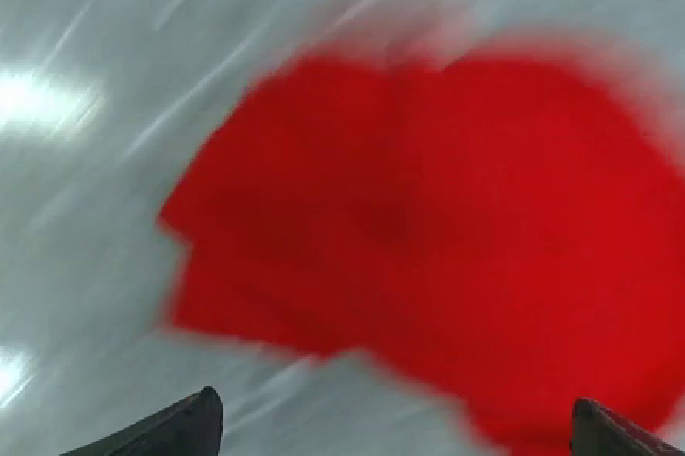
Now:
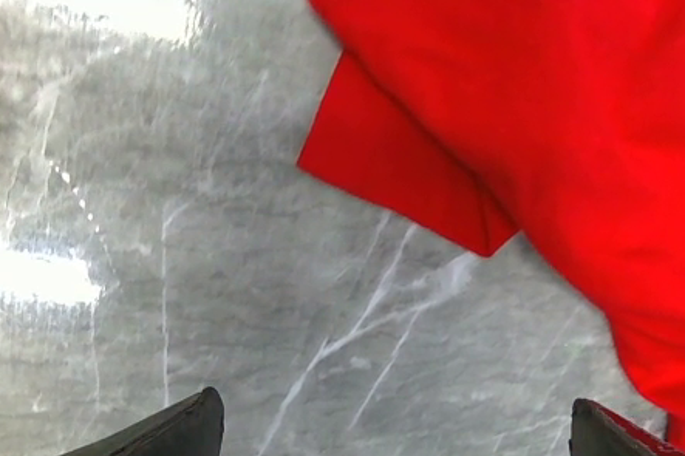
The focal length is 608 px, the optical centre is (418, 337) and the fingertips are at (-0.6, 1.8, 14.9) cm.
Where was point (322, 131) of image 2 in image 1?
[181, 296]
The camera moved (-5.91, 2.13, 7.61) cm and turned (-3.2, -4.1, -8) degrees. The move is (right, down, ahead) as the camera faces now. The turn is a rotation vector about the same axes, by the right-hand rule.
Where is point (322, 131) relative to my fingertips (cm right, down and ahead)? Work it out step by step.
Match in image 1: (181, 296)
Lens distortion: small
With the camera's turn undone = (181, 296) rotated by (3.2, 4.1, 8) degrees = (238, 234)
Shift in y = 234 - 131 = 103 px
Pixels from centre = 234 - 337 = -103 px
Depth = (focal length · move down - pixels from centre · move ahead) / shift = (608 · 2.13 - (-103) · 7.61) / 103 = (1295.04 - (-783.83)) / 103 = 2078.87 / 103 = 20.2 cm
Right of the camera = (x - centre x) · depth / focal length = (322 - 418) · 20.2 / 608 = -3.2 cm
Down from the camera = (y - centre y) · depth / focal length = (131 - 337) · 20.2 / 608 = -6.8 cm
Offset = (right, down, depth) - fingertips = (-3.2, -6.8, 20.2) - (-0.6, 1.8, 14.9) = (-2.6, -8.6, 5.3) cm
If I closed now, would that point be between the fingertips? no
